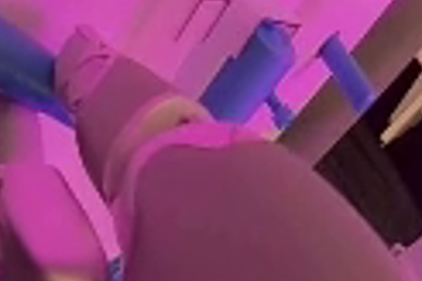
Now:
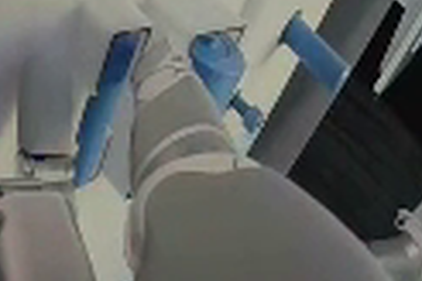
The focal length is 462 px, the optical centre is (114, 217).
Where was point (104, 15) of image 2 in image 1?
out of view
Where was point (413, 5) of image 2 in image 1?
out of view
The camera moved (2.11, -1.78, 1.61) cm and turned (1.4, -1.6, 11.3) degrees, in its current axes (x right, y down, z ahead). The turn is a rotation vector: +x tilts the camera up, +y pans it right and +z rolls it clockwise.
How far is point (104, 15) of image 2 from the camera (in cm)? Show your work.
Match in image 1: out of view, so can't triangulate
Depth ≈ 13.0 cm
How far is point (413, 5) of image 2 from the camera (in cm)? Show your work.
Match in image 1: out of view, so can't triangulate
Depth ≈ 126.9 cm
